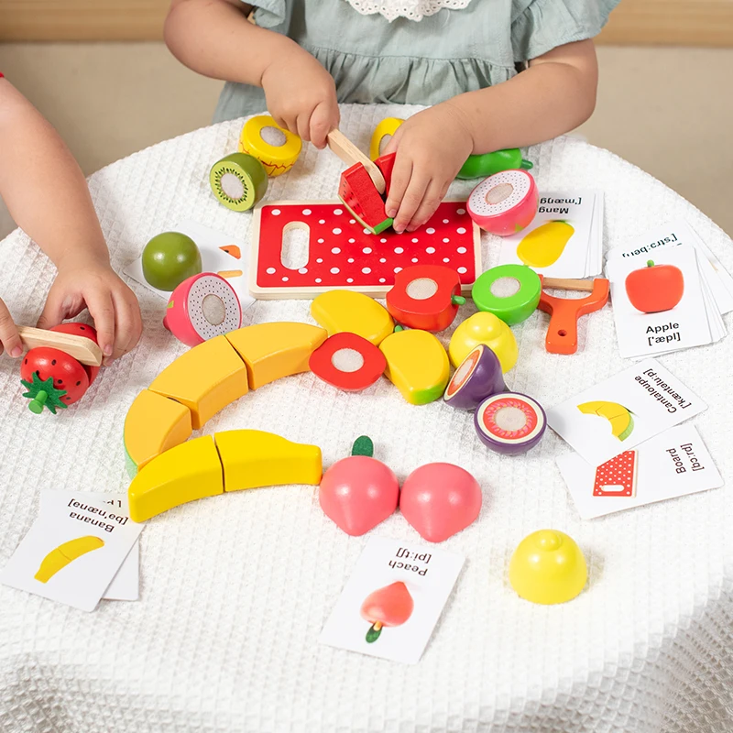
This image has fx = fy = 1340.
> is the spot at [451, 147] nearer to camera compared to the flashcard at [643, 471]
no
> Give me the depth of the toy lemon at [548, 568]. No need to be exact.
73cm
> How much distance separates the camera from the spot at [407, 523]? No need to be exact.
78cm
> What is the distance between the camera and the spot at [708, 405]? No need to be exact.
83cm
> Where along the depth axis is the spot at [422, 96], counting from the camera? No need to be exact.
110cm
> Please estimate how far the toy lemon at [548, 568] lies from the flashcard at [643, 471]. No need to be exact.
11cm
